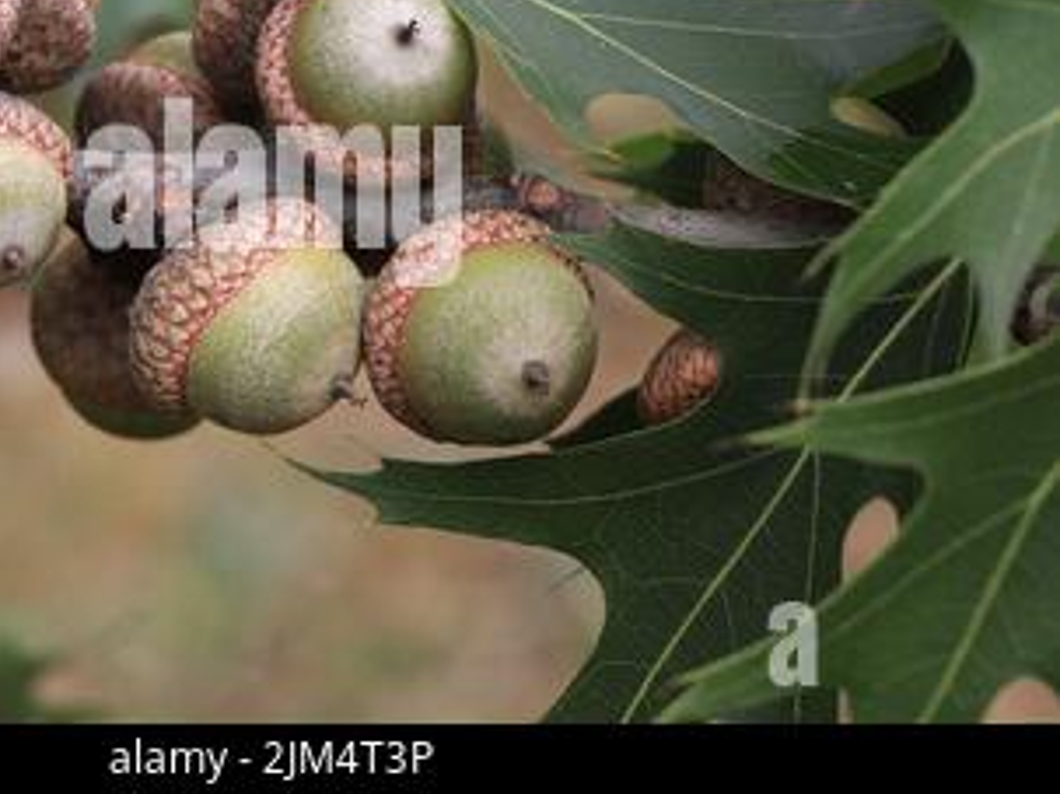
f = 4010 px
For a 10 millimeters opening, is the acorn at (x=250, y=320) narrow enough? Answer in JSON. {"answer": false}
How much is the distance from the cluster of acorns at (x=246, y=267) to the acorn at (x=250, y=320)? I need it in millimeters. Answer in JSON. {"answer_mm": 4}
